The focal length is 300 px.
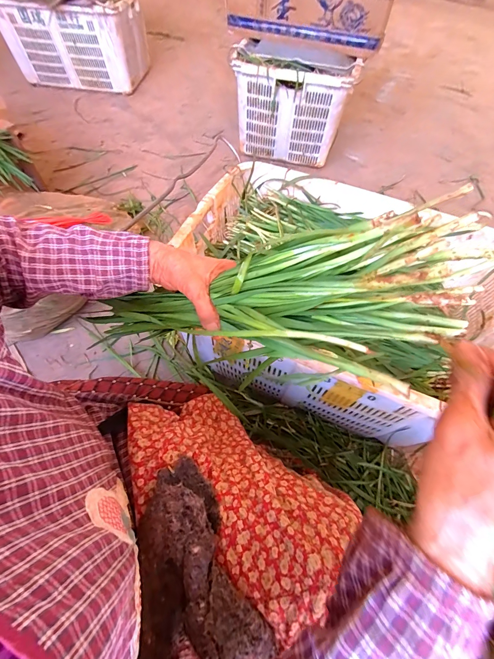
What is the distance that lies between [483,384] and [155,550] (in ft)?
1.034

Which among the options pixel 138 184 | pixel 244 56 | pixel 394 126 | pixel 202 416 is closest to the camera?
pixel 202 416

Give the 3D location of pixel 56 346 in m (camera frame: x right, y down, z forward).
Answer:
(-0.574, 0.052, 0.909)

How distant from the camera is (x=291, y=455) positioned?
2.290ft

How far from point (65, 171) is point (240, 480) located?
5.315ft

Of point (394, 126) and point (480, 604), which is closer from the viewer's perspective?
point (480, 604)

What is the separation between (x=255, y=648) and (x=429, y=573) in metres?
0.235

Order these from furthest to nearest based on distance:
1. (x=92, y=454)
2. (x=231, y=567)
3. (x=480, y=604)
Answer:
(x=231, y=567) > (x=92, y=454) > (x=480, y=604)

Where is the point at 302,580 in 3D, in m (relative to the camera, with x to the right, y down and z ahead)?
(0.054, 0.244, 0.292)

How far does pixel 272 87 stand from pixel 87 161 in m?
0.933

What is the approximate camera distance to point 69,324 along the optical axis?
0.932m

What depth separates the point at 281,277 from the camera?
0.261m

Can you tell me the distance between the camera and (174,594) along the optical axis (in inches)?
12.08

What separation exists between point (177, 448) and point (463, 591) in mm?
291

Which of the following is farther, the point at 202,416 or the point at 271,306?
the point at 202,416

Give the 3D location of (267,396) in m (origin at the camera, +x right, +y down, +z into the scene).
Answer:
(0.055, 0.178, 0.805)

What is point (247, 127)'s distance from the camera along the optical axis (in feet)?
4.293

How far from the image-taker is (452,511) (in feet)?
0.508

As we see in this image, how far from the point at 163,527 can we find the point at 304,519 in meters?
0.156

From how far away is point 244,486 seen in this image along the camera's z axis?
37.7cm

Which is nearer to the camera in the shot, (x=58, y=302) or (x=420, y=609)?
(x=420, y=609)

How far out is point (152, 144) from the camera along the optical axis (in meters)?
1.521

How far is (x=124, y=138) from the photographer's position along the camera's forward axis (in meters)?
1.584
